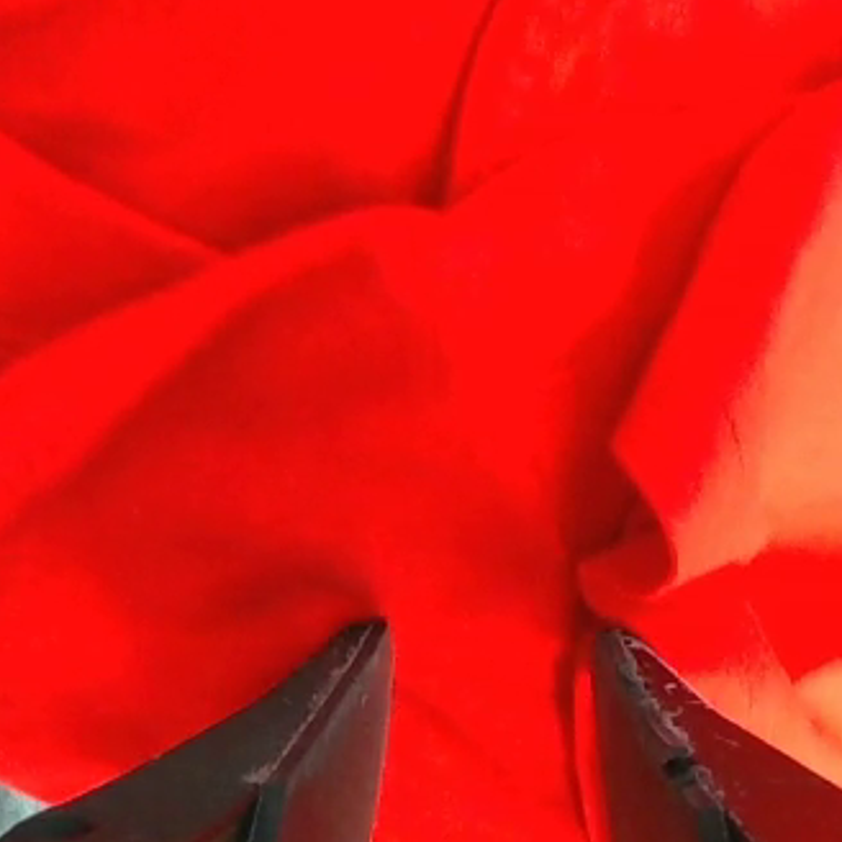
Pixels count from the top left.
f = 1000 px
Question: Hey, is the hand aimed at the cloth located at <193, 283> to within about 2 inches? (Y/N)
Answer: N

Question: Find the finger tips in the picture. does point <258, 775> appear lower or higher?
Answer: In the picture, point <258, 775> appears lower than the finger tips.

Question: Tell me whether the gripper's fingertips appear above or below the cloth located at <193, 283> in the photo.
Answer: In the photo, the gripper's fingertips are below the cloth located at <193, 283>.

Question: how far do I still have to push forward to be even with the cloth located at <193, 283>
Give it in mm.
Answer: The remaining forward travel before the fingers are even with the cloth located at <193, 283> is 13 millimeters.

